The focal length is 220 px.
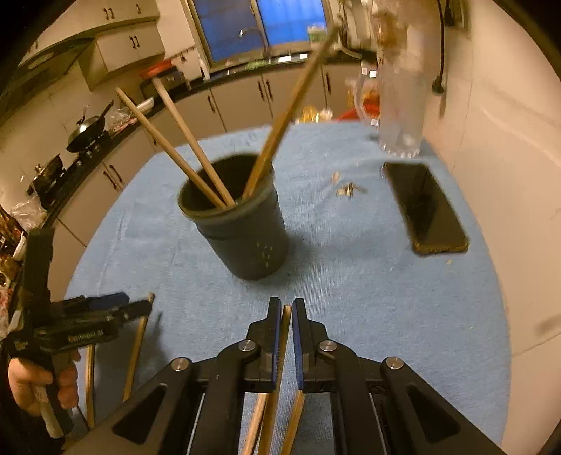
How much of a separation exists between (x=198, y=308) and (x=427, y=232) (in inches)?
10.45

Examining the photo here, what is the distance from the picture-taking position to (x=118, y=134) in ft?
2.829

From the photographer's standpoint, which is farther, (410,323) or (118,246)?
(118,246)

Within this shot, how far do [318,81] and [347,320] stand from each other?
1.361 metres

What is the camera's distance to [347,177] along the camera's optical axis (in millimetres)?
287

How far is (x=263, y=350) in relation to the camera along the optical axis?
0.076 metres

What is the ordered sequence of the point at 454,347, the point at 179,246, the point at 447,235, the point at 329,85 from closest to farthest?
1. the point at 454,347
2. the point at 447,235
3. the point at 179,246
4. the point at 329,85

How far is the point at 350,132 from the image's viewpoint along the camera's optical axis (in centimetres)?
37.2

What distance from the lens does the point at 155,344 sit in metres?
0.190

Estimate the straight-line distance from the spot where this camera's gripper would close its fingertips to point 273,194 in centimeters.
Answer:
8.8

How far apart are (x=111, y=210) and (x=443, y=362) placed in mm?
641

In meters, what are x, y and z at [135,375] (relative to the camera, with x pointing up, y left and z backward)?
(-0.145, 0.169, -0.168)

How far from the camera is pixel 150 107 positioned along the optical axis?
1.015 m

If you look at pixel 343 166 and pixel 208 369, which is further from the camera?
pixel 343 166

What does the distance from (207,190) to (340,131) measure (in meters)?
0.325

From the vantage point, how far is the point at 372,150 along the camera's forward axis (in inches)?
12.74

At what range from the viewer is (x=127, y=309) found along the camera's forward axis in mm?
165

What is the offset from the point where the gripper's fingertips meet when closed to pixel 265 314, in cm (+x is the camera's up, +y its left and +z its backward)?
(-2.7, 1.9, -6.7)

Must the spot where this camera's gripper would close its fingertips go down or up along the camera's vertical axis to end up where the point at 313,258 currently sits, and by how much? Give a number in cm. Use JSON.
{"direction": "up", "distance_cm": 2.4}

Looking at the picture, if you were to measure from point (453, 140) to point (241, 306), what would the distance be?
1.928 feet

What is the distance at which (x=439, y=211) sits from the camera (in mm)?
216

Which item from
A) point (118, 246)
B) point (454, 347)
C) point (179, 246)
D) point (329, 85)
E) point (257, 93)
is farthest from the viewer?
point (257, 93)

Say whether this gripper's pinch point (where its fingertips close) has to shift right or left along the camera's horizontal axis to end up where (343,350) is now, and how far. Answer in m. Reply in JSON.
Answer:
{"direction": "right", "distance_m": 0.021}

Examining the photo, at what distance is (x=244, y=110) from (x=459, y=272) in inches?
59.23

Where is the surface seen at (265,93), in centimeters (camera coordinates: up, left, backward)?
(98.4, 11.7, -112.1)

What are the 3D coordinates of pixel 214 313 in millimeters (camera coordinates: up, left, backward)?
(-67, 71, -204)

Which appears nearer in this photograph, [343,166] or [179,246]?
[179,246]
